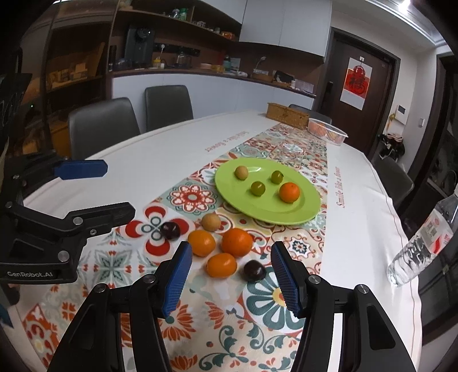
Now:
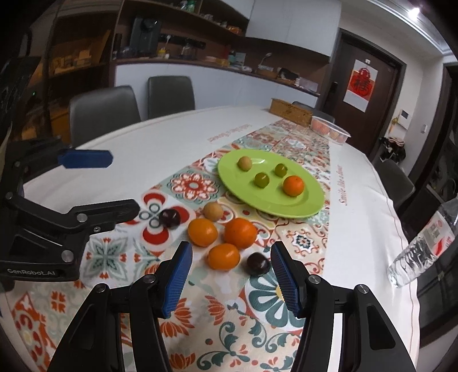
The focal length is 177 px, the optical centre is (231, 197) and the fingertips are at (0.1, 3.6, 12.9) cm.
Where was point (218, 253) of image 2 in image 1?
[216, 262]
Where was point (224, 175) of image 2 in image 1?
[221, 186]
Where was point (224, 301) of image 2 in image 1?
[223, 307]
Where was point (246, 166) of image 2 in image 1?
[242, 175]
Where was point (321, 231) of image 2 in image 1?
[318, 236]
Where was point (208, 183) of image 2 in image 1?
[206, 194]
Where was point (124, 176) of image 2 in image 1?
[124, 189]
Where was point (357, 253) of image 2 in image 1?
[354, 255]
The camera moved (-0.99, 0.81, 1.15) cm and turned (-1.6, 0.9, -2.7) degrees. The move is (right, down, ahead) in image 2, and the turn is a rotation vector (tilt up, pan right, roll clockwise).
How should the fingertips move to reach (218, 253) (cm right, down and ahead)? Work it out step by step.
In image 1: (216, 262)
Lens distortion: small
Without the rotation = (216, 262) rotated by (1.6, -0.9, 2.7) degrees = (210, 256)
Disparity in x = 210 - 218 = -8 px, too small to triangulate
Depth ≈ 17.8 cm
Right of the camera ≈ -1.4 cm
Down from the camera ≈ 5.9 cm
Offset = (right, down, depth) - fingertips = (-1.4, 5.9, 17.8) - (0.1, 3.6, 12.9) = (-1.5, 2.3, 4.9) cm
Is that point where the fingertips would close? no
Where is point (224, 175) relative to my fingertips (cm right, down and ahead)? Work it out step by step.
In image 1: (221, 186)
Lens distortion: small
Without the rotation = (221, 186) rotated by (1.6, -0.9, 2.7) degrees = (219, 180)
Disparity in x = 219 - 224 = -5 px, too small to triangulate
Depth ≈ 30.3 cm
Right of the camera = (x - centre x) × depth / focal length = (224 - 231) × 30.3 / 177 = -1.2 cm
Down from the camera = (y - centre y) × depth / focal length = (175 - 197) × 30.3 / 177 = -3.8 cm
Offset = (right, down, depth) - fingertips = (-1.2, -3.8, 30.3) - (0.1, 3.6, 12.9) = (-1.3, -7.4, 17.4) cm
Is that point where the fingertips would close? no
